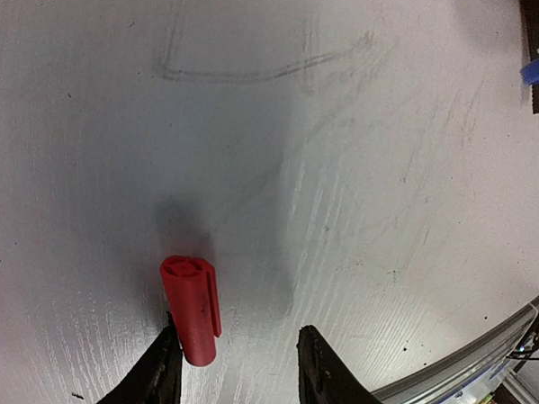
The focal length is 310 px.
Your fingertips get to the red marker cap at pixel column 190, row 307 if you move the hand 0.015 metres to the left, 0.021 metres up and 0.005 metres back.
